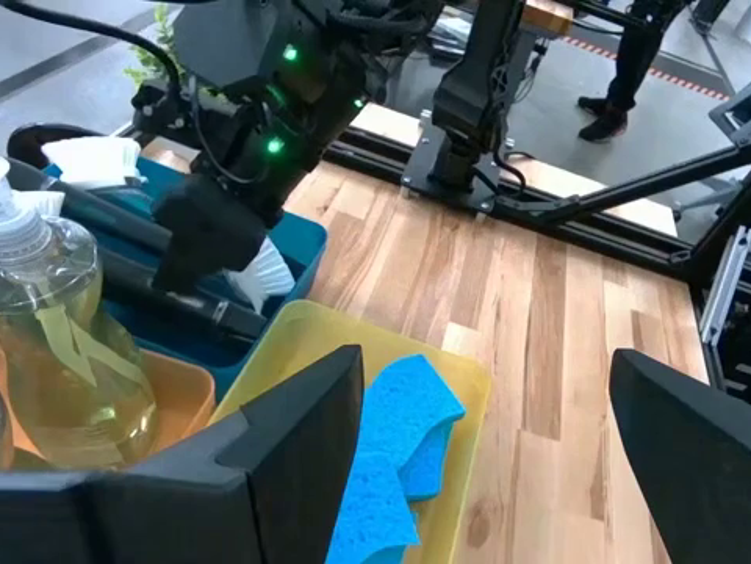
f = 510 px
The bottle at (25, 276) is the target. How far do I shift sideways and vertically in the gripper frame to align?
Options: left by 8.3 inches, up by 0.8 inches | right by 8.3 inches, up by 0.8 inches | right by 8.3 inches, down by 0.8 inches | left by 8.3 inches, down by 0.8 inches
left by 8.3 inches, down by 0.8 inches
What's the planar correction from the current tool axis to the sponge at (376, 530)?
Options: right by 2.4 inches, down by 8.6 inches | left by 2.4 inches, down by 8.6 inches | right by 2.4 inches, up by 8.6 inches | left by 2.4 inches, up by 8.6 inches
left by 2.4 inches, down by 8.6 inches
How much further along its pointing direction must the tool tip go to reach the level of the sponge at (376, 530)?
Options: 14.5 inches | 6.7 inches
6.7 inches
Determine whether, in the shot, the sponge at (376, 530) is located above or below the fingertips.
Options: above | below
below
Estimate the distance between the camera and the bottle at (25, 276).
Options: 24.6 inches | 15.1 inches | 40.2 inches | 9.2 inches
9.2 inches
